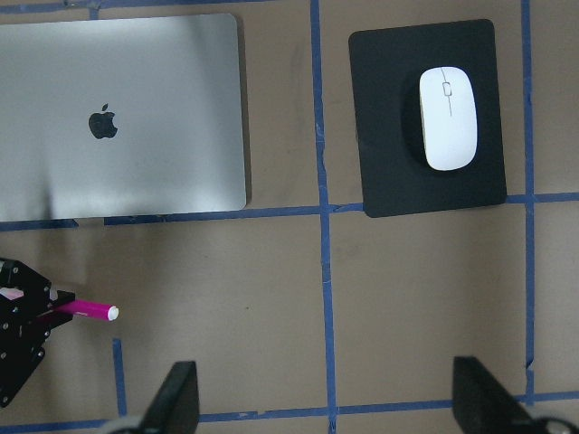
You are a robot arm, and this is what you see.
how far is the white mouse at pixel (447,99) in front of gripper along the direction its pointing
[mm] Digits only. 301
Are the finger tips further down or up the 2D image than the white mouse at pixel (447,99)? down
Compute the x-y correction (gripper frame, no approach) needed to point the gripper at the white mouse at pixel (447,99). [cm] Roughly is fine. right: 15 / up: 15
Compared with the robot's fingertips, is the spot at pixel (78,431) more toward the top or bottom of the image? bottom
